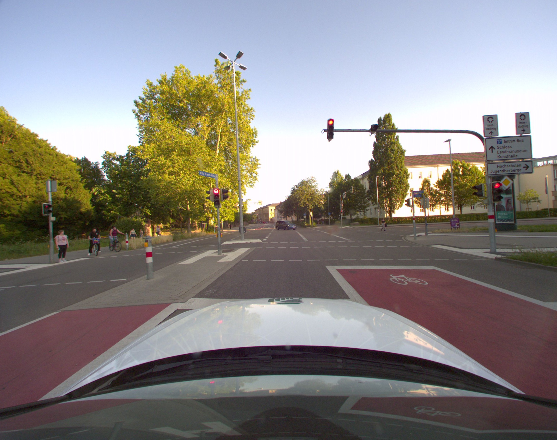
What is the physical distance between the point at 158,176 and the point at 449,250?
3027 centimetres

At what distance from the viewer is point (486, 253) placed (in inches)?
343

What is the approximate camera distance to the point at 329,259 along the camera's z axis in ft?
26.4

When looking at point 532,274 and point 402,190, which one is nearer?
point 532,274

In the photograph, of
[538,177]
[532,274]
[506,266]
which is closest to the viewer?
[532,274]

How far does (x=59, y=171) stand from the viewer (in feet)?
89.2

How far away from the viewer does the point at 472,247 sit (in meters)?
10.4

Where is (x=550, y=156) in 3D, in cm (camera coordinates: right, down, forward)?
(6175, -1408, 4792)

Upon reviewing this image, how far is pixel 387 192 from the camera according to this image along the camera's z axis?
38.8 meters

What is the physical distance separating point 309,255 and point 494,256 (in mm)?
7077

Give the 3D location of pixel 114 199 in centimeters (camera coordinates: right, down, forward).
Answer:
(-3377, -391, 4179)

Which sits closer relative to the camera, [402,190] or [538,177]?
[402,190]

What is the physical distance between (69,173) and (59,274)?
2934 cm

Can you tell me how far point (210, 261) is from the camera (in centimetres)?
846

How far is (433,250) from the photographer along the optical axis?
1002 cm

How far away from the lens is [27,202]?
23697 mm

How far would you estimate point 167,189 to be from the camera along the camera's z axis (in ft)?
84.4

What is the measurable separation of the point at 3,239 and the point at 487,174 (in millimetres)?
42067

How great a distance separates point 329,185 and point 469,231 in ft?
129

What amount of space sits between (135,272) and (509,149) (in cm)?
1549

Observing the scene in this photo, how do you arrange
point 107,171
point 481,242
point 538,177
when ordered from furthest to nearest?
point 538,177
point 107,171
point 481,242

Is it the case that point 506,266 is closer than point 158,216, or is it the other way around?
point 506,266

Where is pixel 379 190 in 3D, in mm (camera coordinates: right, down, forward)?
(18673, -5259, 39950)
